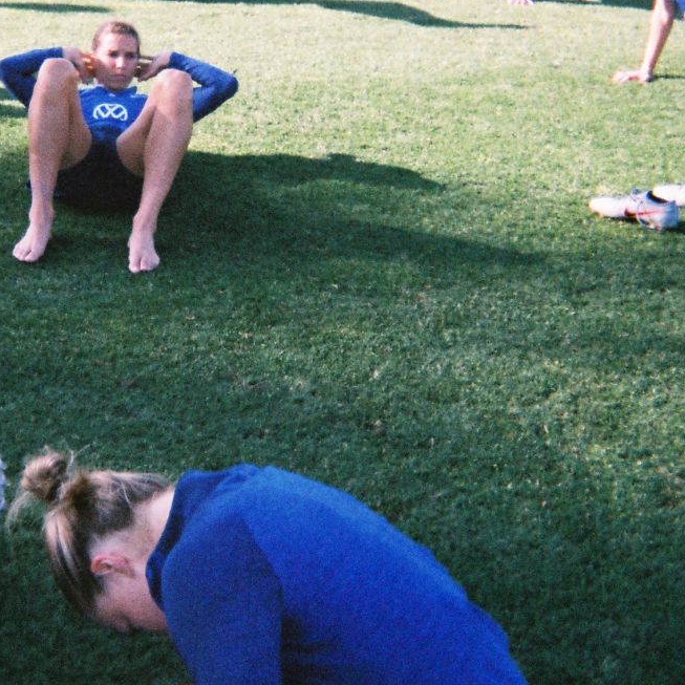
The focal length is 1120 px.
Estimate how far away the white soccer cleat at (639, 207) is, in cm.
461.3
